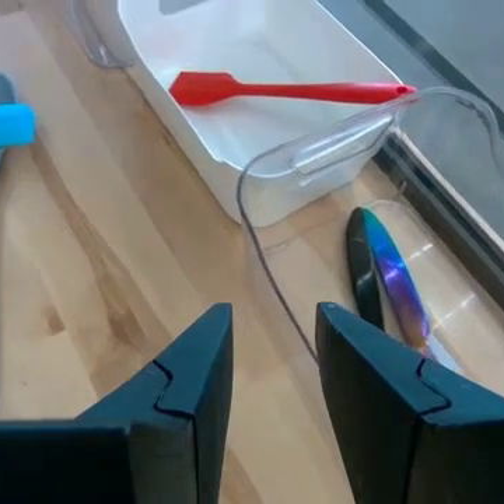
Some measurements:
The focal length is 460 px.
Question: Is your hand currently to the left of the red spatula at (200, 88)?
Answer: no

Question: If the gripper travels 0.2 m the way it's pointing, do its fingertips stop short of the point level with the red spatula at (200, 88)?
Answer: yes

